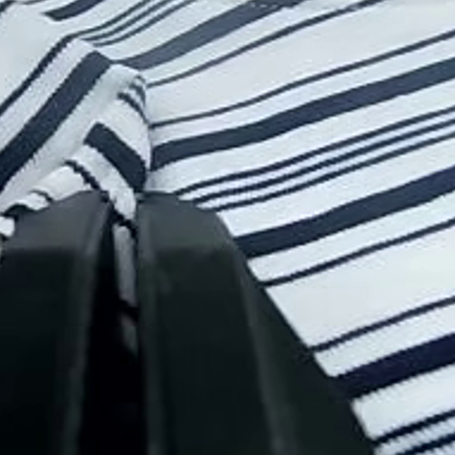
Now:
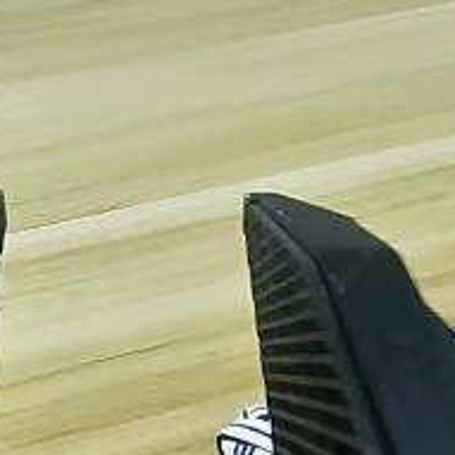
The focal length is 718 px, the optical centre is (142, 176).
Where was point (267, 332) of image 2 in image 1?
on the gripper
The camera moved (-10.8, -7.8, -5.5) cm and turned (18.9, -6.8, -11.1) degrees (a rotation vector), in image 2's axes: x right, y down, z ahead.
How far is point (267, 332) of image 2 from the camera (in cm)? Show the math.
In image 1: it moves with the camera, so can't triangulate
Depth by eye ≈ 9.2 cm
